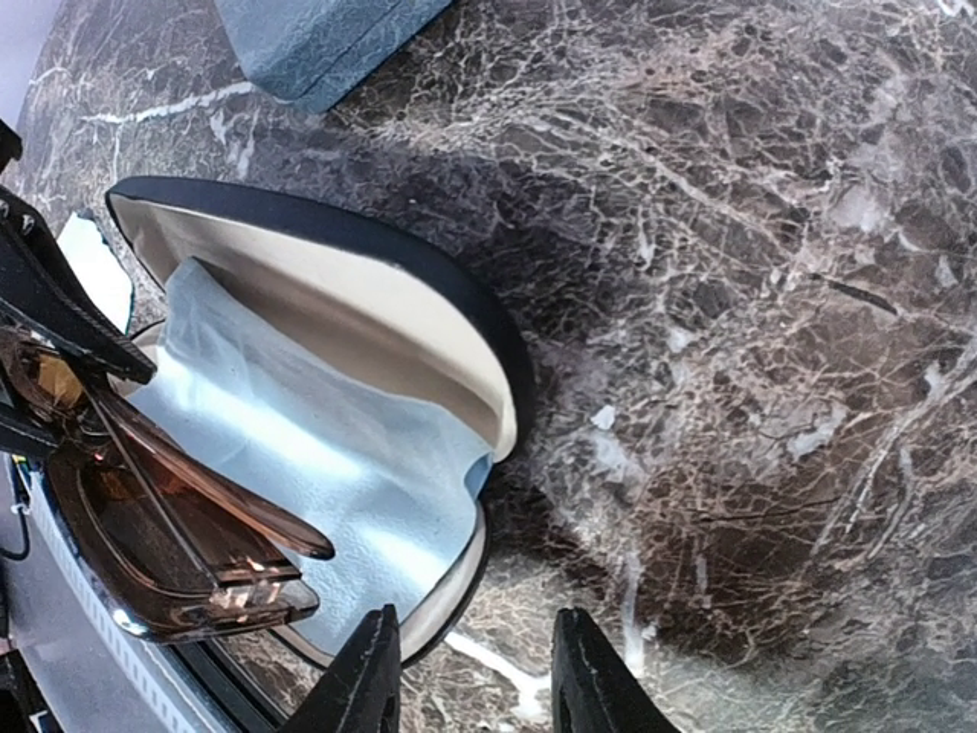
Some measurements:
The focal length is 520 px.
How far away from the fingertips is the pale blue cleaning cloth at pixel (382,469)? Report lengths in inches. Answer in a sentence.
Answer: I estimate 1.9 in.
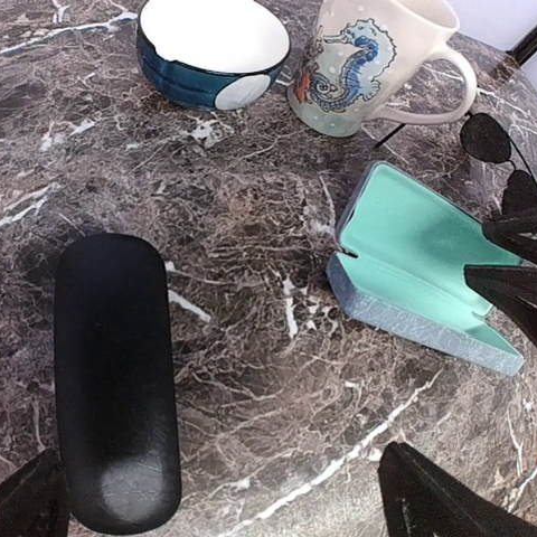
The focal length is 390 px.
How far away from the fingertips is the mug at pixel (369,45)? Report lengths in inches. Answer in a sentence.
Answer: I estimate 9.8 in.
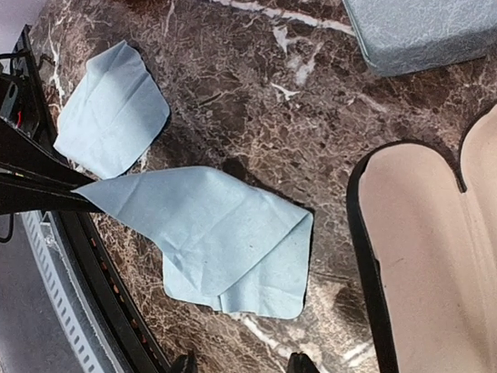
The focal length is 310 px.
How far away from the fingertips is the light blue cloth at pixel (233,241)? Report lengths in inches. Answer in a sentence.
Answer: I estimate 3.2 in.
